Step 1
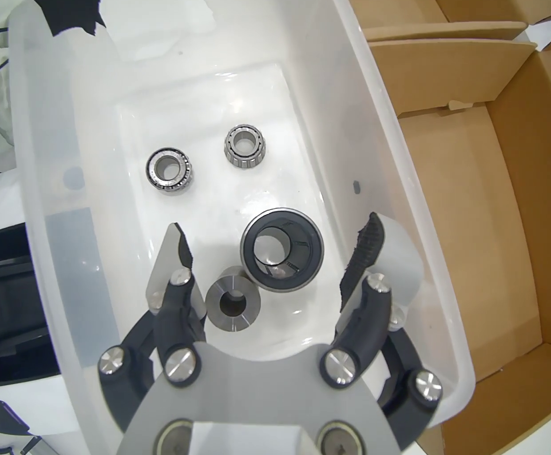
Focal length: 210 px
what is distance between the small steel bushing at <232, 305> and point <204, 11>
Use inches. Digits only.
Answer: 8.2
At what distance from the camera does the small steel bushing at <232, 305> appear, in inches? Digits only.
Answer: 5.7
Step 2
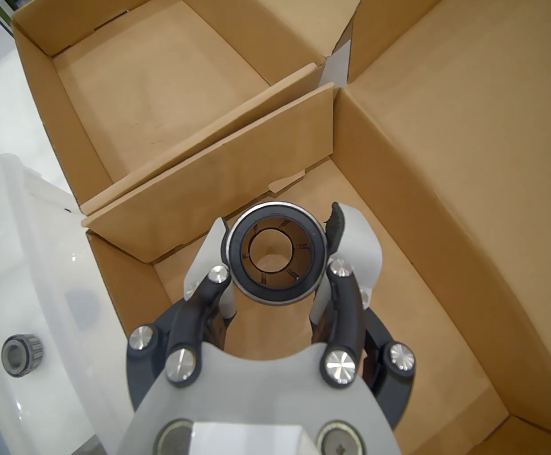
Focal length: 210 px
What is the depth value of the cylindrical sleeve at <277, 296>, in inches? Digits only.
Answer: 3.9
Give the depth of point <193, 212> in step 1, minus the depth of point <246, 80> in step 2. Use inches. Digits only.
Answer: -1.5
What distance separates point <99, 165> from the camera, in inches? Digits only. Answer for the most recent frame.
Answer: 7.9
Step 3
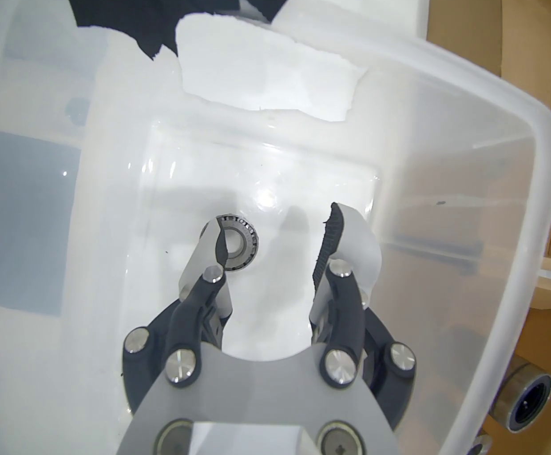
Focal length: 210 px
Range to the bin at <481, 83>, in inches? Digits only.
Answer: 2.5
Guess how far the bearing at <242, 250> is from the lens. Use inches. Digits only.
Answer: 5.8
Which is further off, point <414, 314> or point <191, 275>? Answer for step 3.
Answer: point <414, 314>
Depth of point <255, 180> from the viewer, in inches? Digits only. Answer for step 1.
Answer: 7.7
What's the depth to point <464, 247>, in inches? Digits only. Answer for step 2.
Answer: 5.0
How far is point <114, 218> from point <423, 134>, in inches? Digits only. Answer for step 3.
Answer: 7.5
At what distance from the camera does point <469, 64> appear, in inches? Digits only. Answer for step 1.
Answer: 6.5
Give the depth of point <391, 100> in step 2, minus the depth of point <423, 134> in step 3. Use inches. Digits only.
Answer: 1.2
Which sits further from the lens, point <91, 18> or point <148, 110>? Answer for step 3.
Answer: point <148, 110>
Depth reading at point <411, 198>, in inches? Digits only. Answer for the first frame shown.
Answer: 4.3
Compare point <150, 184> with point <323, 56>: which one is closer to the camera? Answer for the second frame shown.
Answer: point <150, 184>
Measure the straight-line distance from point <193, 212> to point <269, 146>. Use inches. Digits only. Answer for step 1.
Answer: 3.7
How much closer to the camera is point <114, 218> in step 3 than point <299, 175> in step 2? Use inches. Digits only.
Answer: 2.3
